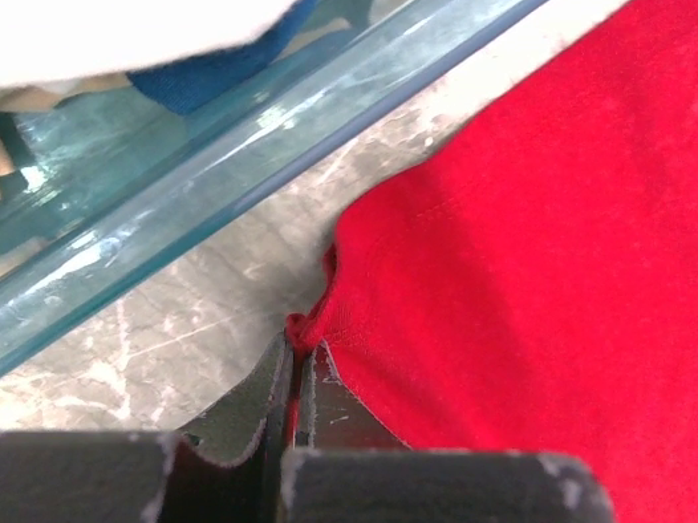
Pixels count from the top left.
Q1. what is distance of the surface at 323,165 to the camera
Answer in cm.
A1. 18.2 centimeters

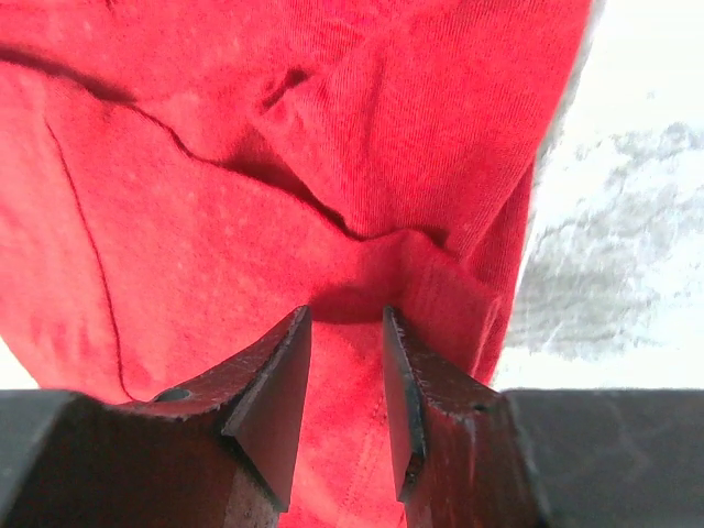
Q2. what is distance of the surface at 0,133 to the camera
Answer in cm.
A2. 17.0 centimeters

